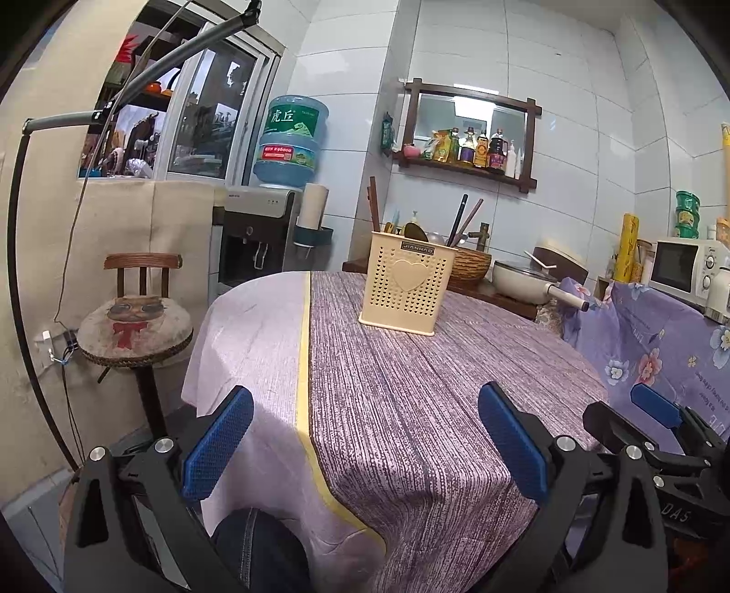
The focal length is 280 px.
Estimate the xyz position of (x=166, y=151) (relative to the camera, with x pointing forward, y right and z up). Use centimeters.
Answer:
(66.9, -68.8, 53.4)

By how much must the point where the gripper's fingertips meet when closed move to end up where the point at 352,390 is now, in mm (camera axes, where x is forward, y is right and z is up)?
(149, -13, -52)

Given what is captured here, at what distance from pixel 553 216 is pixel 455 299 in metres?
0.943

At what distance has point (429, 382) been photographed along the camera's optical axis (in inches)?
12.59

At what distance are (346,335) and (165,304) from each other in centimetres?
55.3

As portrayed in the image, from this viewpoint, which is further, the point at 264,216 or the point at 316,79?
the point at 316,79

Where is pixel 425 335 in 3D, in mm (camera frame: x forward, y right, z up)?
(467, 102, -50)

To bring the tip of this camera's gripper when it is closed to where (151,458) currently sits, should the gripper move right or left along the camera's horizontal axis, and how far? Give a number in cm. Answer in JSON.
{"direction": "left", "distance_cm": 6.2}

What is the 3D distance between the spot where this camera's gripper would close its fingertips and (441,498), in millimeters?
137

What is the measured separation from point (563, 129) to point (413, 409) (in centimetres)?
168.9

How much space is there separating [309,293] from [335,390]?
1.116 feet

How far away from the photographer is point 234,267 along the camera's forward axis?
106.2 cm

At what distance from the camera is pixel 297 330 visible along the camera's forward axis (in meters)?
0.392

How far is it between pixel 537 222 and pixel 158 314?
162.3 centimetres

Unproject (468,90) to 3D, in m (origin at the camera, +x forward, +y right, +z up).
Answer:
(1.108, 0.560, 1.175)

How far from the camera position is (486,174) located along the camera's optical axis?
1.189 meters

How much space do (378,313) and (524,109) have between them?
148.6 centimetres

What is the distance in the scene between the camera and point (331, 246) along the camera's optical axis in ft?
3.885

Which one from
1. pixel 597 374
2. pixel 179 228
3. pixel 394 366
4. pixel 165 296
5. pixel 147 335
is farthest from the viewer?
pixel 179 228

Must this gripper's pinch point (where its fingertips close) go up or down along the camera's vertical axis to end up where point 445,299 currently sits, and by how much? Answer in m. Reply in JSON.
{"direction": "up", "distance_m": 0.055}

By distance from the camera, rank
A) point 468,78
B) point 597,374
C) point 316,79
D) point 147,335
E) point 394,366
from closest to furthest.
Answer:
point 394,366, point 597,374, point 147,335, point 316,79, point 468,78

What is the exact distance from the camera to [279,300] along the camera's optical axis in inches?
19.76

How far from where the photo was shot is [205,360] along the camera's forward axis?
302 millimetres

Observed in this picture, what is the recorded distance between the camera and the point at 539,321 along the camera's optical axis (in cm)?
91.0

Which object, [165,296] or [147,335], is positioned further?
[165,296]

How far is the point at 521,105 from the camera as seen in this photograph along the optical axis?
1040 mm

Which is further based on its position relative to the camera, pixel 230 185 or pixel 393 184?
pixel 393 184
